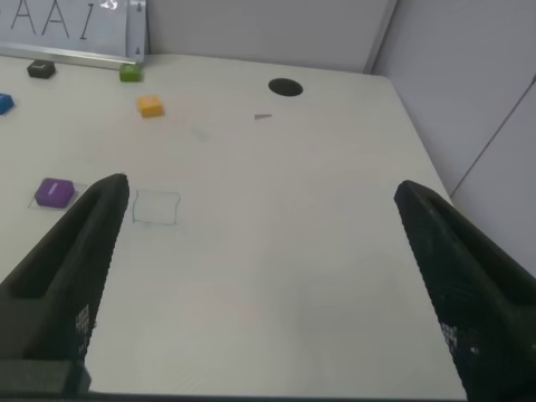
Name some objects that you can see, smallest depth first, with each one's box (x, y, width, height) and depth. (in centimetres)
purple letter block: [35, 179, 40, 29], 38.7 cm
yellow block: [137, 96, 27, 22], 51.3 cm
black block: [27, 60, 29, 19], 55.9 cm
green block: [119, 64, 22, 19], 57.2 cm

